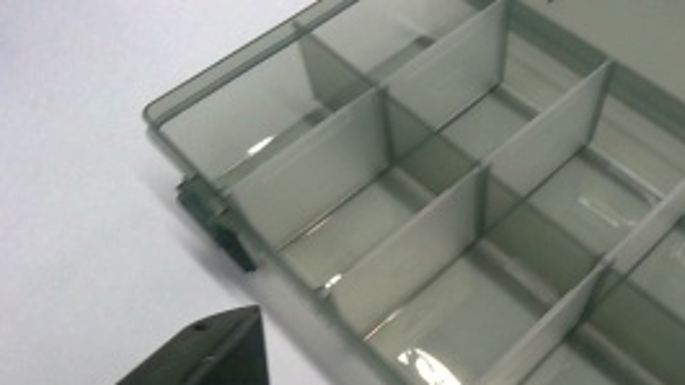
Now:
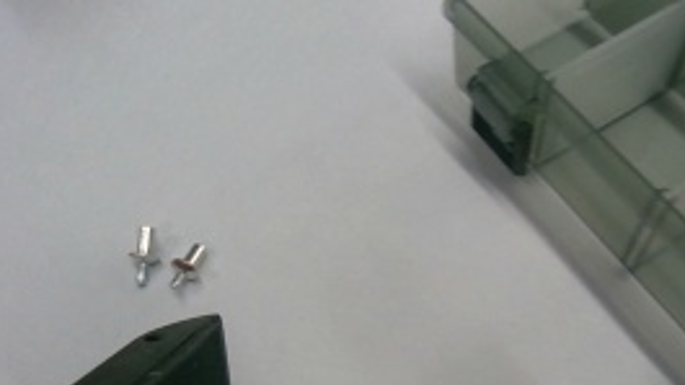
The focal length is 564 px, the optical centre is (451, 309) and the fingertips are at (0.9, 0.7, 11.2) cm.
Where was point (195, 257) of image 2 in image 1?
out of view
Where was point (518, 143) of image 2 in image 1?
[229, 248]
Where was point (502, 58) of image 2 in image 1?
[191, 178]
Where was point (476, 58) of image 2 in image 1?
[177, 177]
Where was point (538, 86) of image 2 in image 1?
[221, 201]
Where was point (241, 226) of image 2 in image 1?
out of view
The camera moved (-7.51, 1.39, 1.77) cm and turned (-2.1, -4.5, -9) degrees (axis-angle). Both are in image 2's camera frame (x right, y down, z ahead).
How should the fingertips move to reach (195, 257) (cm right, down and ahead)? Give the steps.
Same point in image 1: out of view, so can't triangulate
Depth by eye: about 18.1 cm
Right of the camera = (x - centre x) * depth / focal length = (195 - 451) * 18.1 / 564 = -8.2 cm
Down from the camera = (y - centre y) * depth / focal length = (257 - 309) * 18.1 / 564 = -1.7 cm
From the fingertips = (right, down, depth) - fingertips = (-8.2, -1.7, 18.1) - (0.9, 0.7, 11.2) = (-9.1, -2.4, 6.9) cm
Would the fingertips close on that exact spot? no
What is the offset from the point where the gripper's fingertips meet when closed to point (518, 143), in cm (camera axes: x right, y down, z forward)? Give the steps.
Same point in image 1: (229, 248)
Lens distortion: small
Without the rotation = (229, 248) rotated by (2.1, 4.5, 9) degrees = (291, 199)
Disparity in x = 291 - 518 = -227 px
Pixels from centre = 291 - 451 = -160 px
Depth = (focal length * move right - pixels from centre * move ahead) / disparity = (564 * (-7.51) - (-160) * 1.77) / (-227) = (-4235.64 - (-283.2)) / (-227) = -3952.44 / (-227) = 17.4 cm
Right of the camera = (x - centre x) * depth / focal length = (518 - 451) * 17.4 / 564 = 2.1 cm
Down from the camera = (y - centre y) * depth / focal length = (143 - 309) * 17.4 / 564 = -5.1 cm
From the fingertips = (right, down, depth) - fingertips = (2.1, -5.1, 17.4) - (0.9, 0.7, 11.2) = (1.2, -5.8, 6.2) cm
Would the fingertips close on that exact spot? no
